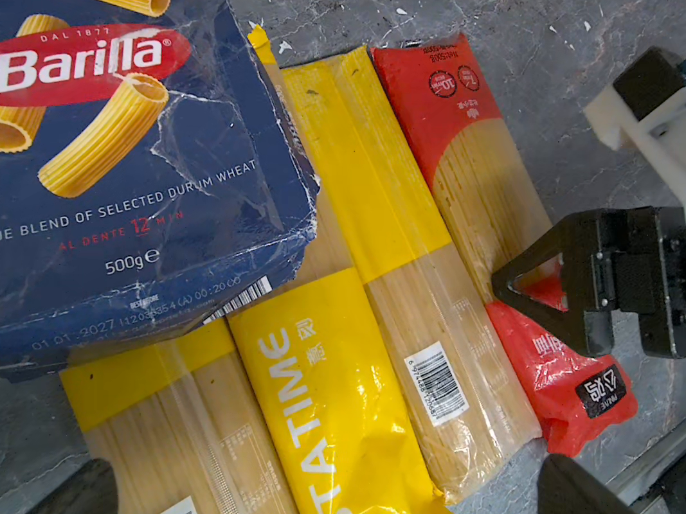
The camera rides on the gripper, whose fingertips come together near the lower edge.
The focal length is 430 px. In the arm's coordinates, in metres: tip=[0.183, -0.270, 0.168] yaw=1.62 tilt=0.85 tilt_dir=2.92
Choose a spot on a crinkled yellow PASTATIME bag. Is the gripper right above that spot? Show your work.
Crinkled yellow PASTATIME bag: at (314, 410)
Spot straight below the gripper: (246, 445)
Offset right in the picture ≈ 0.031 m
Offset up in the picture ≈ 0.015 m
Picture right, in the arm's axes = (cos(yaw), sin(yaw)) = (cos(1.62), sin(1.62)) = (-0.049, 0.999)
Picture up, in the arm's axes = (-sin(yaw), cos(yaw)) = (-0.999, -0.049)
Move = offset right * picture right + offset up * picture up = 0.031 * (-0.049, 0.999) + 0.015 * (-0.999, -0.049) = (-0.017, 0.030) m
New position = tip + move = (0.183, -0.270) + (-0.017, 0.030) = (0.166, -0.240) m
Distance to move = sqrt((-0.017)^2 + 0.030^2) = 0.034 m
Lined up (within 0.02 m)? 0.034 >= 0.02, so no
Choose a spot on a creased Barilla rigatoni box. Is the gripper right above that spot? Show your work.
Creased Barilla rigatoni box: at (60, 109)
Spot straight below the gripper: (246, 445)
Offset right in the picture ≈ -0.088 m
Offset up in the picture ≈ 0.121 m
Picture right, in the arm's axes = (cos(yaw), sin(yaw)) = (cos(1.62), sin(1.62)) = (-0.049, 0.999)
Picture up, in the arm's axes = (-sin(yaw), cos(yaw)) = (-0.999, -0.049)
Move = offset right * picture right + offset up * picture up = -0.088 * (-0.049, 0.999) + 0.121 * (-0.999, -0.049) = (-0.117, -0.094) m
New position = tip + move = (0.183, -0.270) + (-0.117, -0.094) = (0.066, -0.364) m
Distance to move = sqrt((-0.117)^2 + (-0.094)^2) = 0.150 m
Lined up (within 0.02 m)? 0.150 >= 0.02, so no
